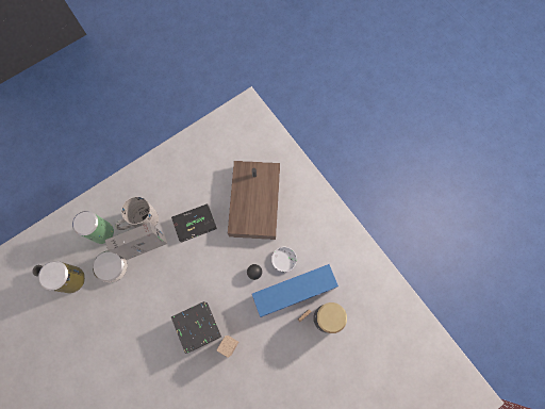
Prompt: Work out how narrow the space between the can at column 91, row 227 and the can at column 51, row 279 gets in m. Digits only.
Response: 0.08

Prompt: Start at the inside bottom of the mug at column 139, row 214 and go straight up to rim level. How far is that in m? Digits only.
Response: 0.09

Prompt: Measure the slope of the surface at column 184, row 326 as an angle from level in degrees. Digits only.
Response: 0

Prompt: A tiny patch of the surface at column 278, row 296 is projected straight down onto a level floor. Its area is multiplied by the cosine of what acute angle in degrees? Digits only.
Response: 0

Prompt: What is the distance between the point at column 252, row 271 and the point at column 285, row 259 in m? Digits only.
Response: 0.11

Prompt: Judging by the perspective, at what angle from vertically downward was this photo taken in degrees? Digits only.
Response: 16

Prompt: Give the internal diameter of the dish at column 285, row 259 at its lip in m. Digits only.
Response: 0.07

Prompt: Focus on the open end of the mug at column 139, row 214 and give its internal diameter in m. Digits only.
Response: 0.07

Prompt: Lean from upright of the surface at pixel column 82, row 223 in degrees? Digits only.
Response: 90

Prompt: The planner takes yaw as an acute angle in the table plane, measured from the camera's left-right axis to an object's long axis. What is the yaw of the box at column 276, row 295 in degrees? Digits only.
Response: 21

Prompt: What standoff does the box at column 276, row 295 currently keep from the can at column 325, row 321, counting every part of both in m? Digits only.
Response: 0.03

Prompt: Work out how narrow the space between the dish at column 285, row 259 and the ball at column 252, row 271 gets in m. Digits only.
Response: 0.03

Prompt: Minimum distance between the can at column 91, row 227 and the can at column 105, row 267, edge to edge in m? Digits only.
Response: 0.03

